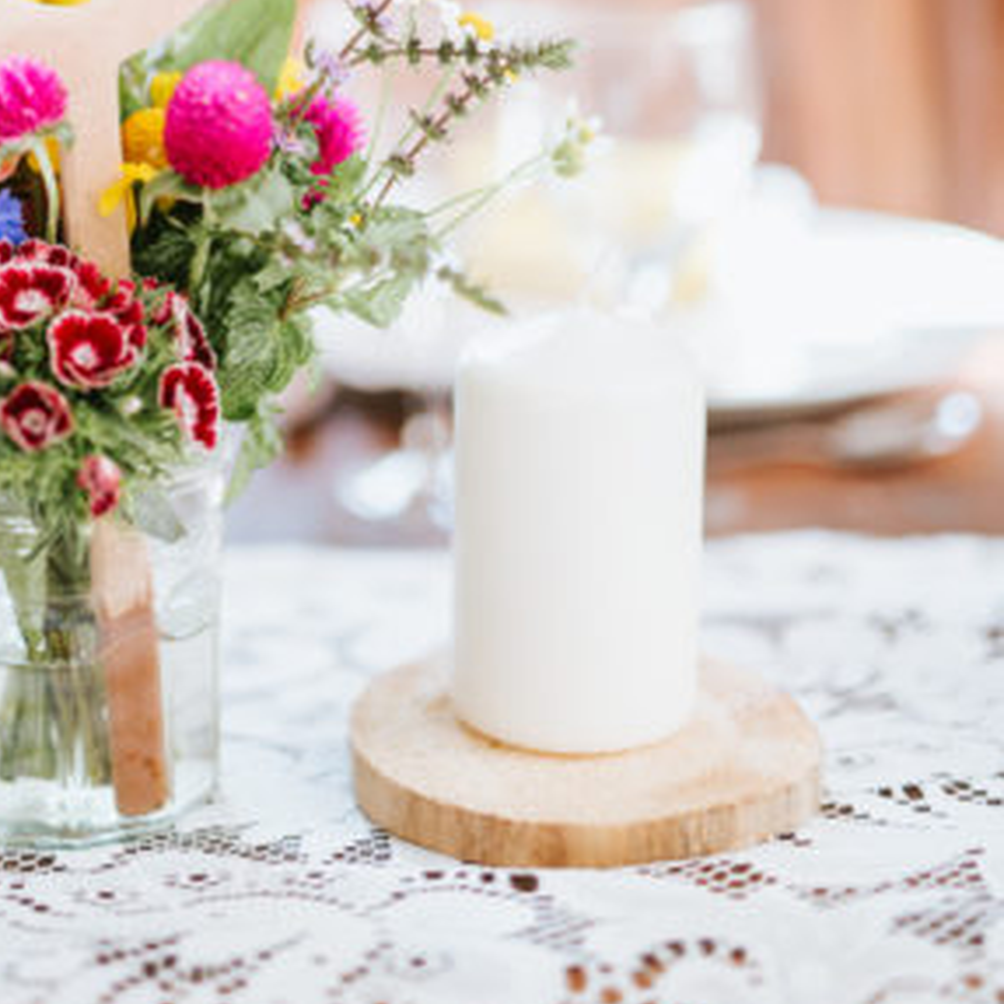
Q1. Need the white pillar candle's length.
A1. 4.5 in

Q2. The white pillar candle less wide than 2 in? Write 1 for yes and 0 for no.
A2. 0

